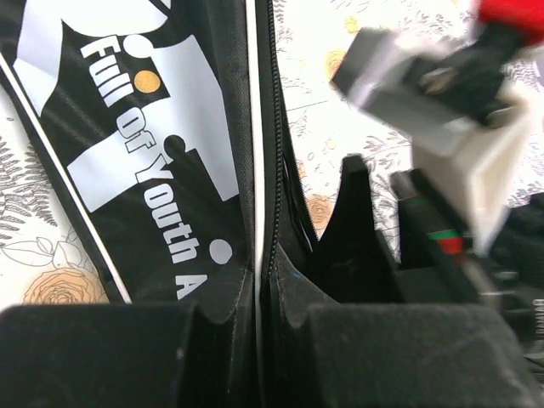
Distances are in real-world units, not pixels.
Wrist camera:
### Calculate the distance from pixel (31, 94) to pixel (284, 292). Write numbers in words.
one hundred ninety-two millimetres

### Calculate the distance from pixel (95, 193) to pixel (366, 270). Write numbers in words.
one hundred fifty-six millimetres

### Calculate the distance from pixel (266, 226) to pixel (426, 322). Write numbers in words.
eighty-four millimetres

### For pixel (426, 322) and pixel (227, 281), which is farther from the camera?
pixel (227, 281)

